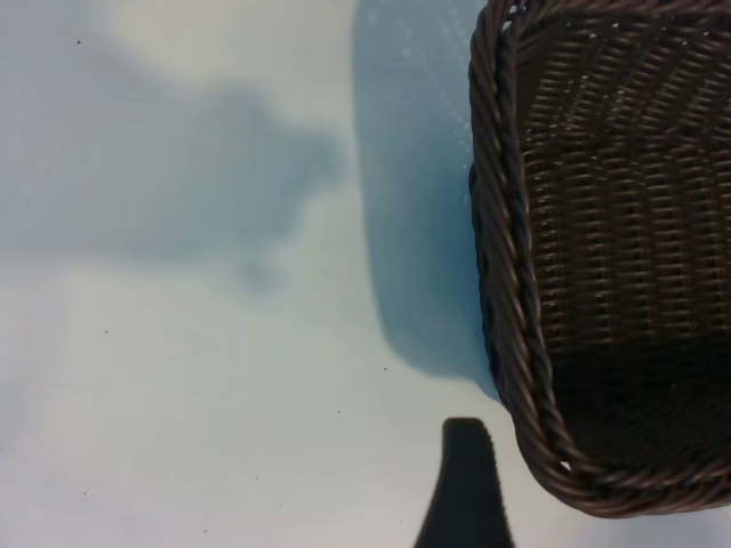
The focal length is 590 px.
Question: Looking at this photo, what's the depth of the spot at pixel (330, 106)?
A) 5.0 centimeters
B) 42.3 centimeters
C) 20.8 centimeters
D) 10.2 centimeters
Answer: C

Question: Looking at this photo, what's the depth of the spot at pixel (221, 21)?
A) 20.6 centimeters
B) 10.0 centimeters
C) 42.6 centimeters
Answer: A

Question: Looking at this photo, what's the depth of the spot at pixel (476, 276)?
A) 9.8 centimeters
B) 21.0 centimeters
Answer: B

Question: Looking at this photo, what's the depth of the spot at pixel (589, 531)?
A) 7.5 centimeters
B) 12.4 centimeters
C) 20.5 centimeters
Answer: C

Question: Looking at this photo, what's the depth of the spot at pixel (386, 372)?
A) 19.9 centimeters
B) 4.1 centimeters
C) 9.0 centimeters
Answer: A

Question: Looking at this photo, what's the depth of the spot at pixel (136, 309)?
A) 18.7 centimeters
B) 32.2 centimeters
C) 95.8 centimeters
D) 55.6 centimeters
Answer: A

